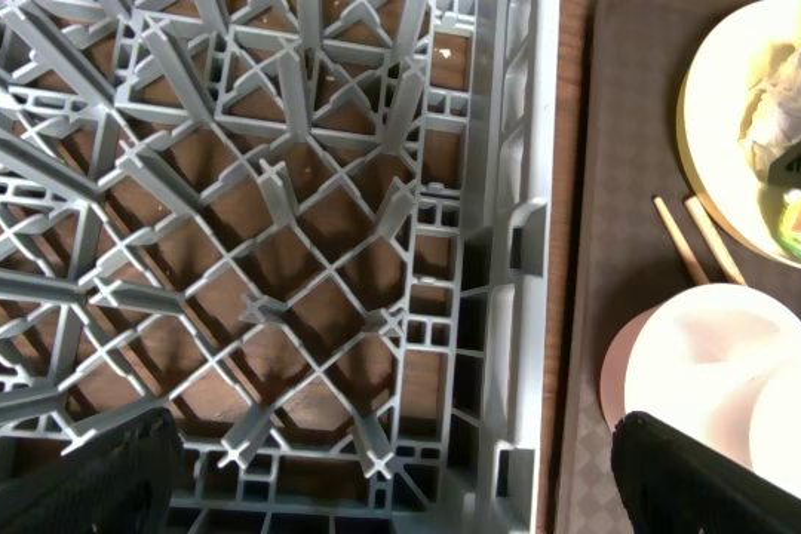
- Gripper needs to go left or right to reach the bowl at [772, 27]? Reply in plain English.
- Measured against the claw, the bowl at [772, 27] lies right.
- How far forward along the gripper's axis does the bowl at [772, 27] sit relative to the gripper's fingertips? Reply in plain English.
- Looking down the gripper's axis, the fingertips are behind the bowl at [772, 27] by 28.9 cm.
